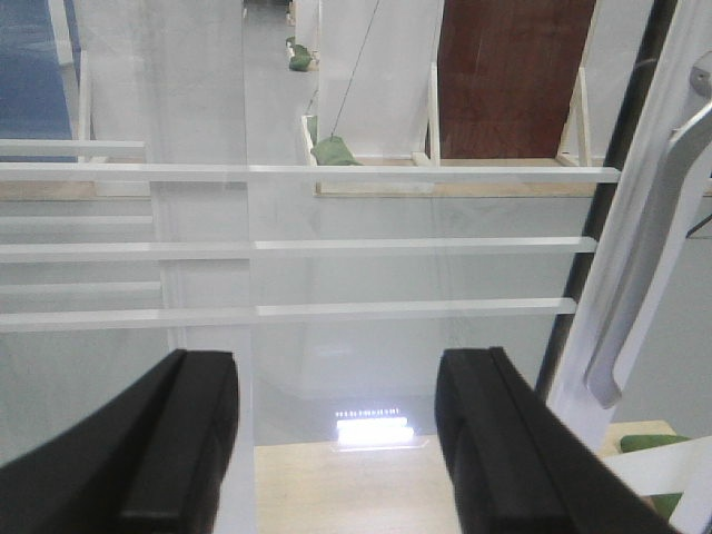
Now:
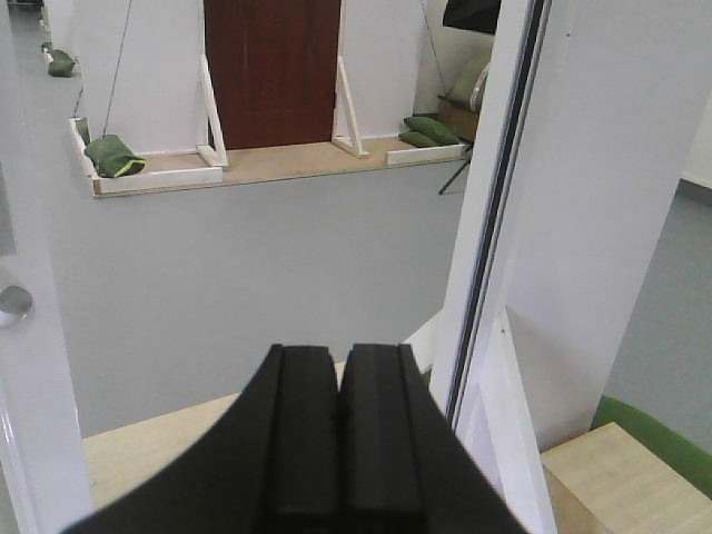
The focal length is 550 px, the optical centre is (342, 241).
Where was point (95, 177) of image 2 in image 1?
[317, 177]
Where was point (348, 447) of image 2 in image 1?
on the gripper
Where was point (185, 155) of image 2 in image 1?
[399, 160]
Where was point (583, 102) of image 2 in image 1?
out of view
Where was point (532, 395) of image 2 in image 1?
out of view
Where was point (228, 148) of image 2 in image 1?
[443, 157]
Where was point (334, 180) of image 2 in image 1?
[554, 205]
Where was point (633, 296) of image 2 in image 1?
out of view
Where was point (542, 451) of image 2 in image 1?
out of view
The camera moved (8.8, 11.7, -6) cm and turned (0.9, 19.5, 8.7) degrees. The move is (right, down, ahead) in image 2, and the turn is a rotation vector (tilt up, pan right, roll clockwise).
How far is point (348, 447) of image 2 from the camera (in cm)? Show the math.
In image 1: it moves with the camera, so can't triangulate
Depth ≈ 8.1 cm
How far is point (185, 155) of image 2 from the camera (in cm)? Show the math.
In image 1: (399, 160)
Lens distortion: small
Without the rotation = (399, 160) rotated by (-0.9, -19.5, -8.7) degrees = (197, 173)
Shift in y = 173 − 155 = 18 px
Pixels from centre = 173 − 241 = -68 px
Depth = (focal length × move down − pixels from centre × move ahead) ÷ shift = (550 × 11.7 − (-68) × (-6)) ÷ 18 = (6435 − 408) ÷ 18 = 6027 ÷ 18 = 334.8 cm
